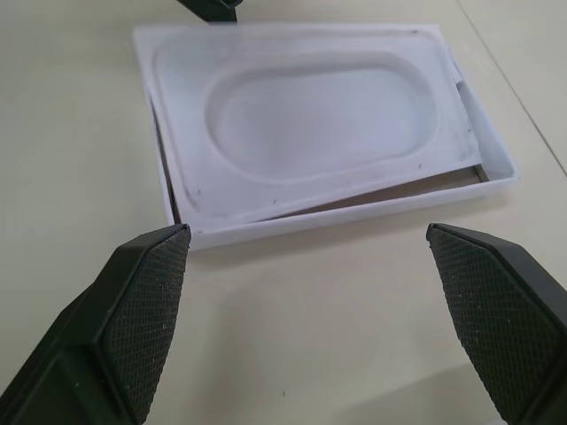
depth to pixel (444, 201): 7.3 in
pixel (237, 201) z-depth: 5.8 in
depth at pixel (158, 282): 3.0 in
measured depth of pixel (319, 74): 7.5 in
